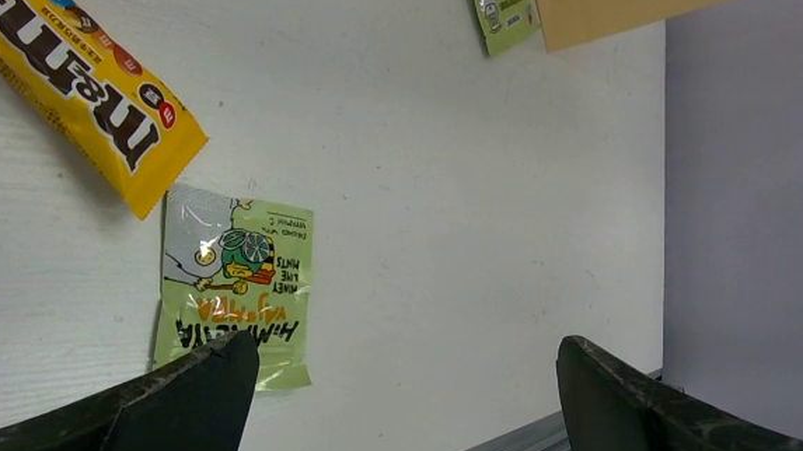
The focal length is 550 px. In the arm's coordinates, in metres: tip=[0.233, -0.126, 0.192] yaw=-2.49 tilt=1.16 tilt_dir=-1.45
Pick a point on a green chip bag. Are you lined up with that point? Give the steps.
Green chip bag: at (236, 254)
Where the gripper would land if lowered straight down: (139, 323)
Error right in the picture ≈ 0.046 m
Error up in the picture ≈ 0.035 m
Picture right, in the arm's axes = (cos(yaw), sin(yaw)) = (cos(-2.49), sin(-2.49)) = (-0.795, -0.606)
Picture up, in the arm's axes = (-sin(yaw), cos(yaw)) = (0.606, -0.795)
Move = error right × picture right + error up × picture up = 0.046 × (-0.795, -0.606) + 0.035 × (0.606, -0.795) = (-0.015, -0.056) m
Goal = tip + move = (0.233, -0.126) + (-0.015, -0.056) = (0.218, -0.182) m
Distance to move = √((-0.015)² + (-0.056)²) = 0.058 m
Lined up (within 0.02 m)? 0.058 ≥ 0.02, so no
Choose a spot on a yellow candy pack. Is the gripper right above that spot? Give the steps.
Yellow candy pack: at (90, 88)
Where the gripper would land if lowered straight down: (139, 323)
Error right in the picture ≈ -0.033 m
Error up in the picture ≈ 0.098 m
Picture right, in the arm's axes = (cos(yaw), sin(yaw)) = (cos(-2.49), sin(-2.49)) = (-0.795, -0.606)
Picture up, in the arm's axes = (-sin(yaw), cos(yaw)) = (0.606, -0.795)
Move = error right × picture right + error up × picture up = -0.033 × (-0.795, -0.606) + 0.098 × (0.606, -0.795) = (0.086, -0.058) m
Goal = tip + move = (0.233, -0.126) + (0.086, -0.058) = (0.319, -0.184) m
Distance to move = √(0.086² + (-0.058)²) = 0.104 m
Lined up (within 0.02 m)? 0.104 ≥ 0.02, so no
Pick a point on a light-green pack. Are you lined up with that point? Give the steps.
Light-green pack: at (505, 6)
Where the gripper would land if lowered straight down: (139, 323)
Error right in the picture ≈ 0.284 m
Error up in the picture ≈ 0.262 m
Picture right, in the arm's axes = (cos(yaw), sin(yaw)) = (cos(-2.49), sin(-2.49)) = (-0.795, -0.606)
Picture up, in the arm's axes = (-sin(yaw), cos(yaw)) = (0.606, -0.795)
Move = error right × picture right + error up × picture up = 0.284 × (-0.795, -0.606) + 0.262 × (0.606, -0.795) = (-0.067, -0.380) m
Goal = tip + move = (0.233, -0.126) + (-0.067, -0.380) = (0.166, -0.506) m
Distance to move = √((-0.067)² + (-0.380)²) = 0.386 m
Lined up (within 0.02 m)? 0.386 ≥ 0.02, so no
